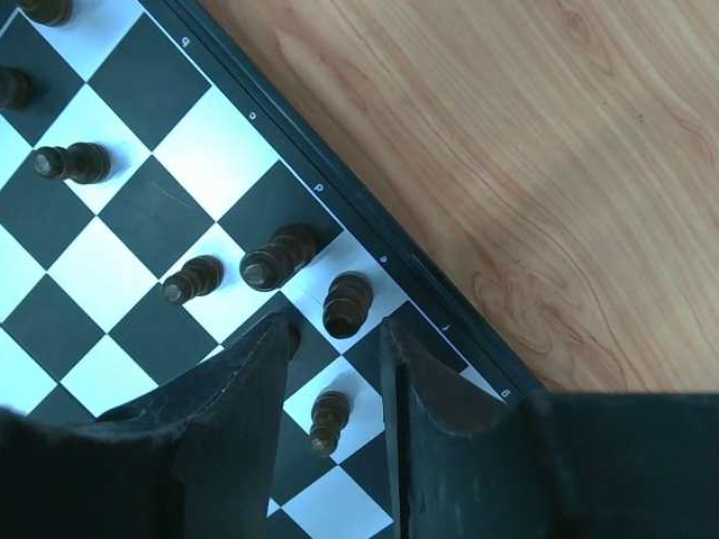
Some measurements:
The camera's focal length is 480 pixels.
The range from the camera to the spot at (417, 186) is 194 millimeters.
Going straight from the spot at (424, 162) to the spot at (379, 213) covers 32 millimeters.
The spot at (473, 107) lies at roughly 184 millimeters from the camera.
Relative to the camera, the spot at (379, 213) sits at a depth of 178 millimeters.
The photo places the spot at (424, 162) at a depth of 191 millimeters.
